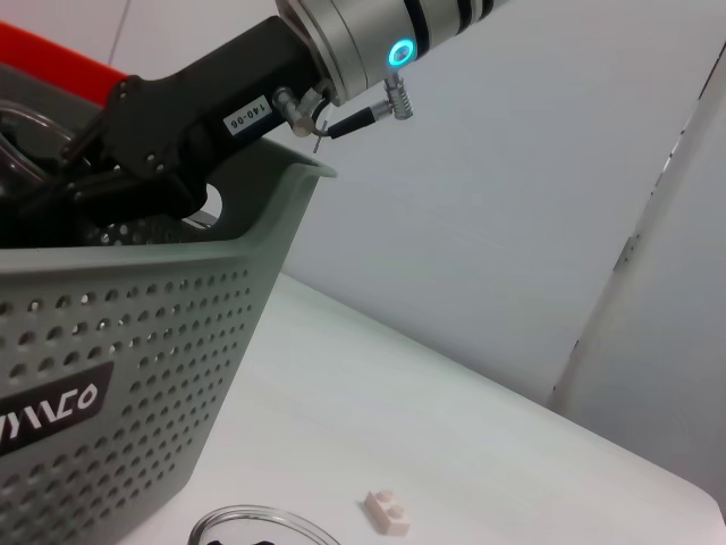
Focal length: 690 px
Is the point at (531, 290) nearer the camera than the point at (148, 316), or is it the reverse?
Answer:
It looks like the point at (148, 316) is nearer.
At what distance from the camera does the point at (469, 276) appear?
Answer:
Depth: 85.4 cm.
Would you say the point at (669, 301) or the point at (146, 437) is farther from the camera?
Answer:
The point at (669, 301) is the farther one.
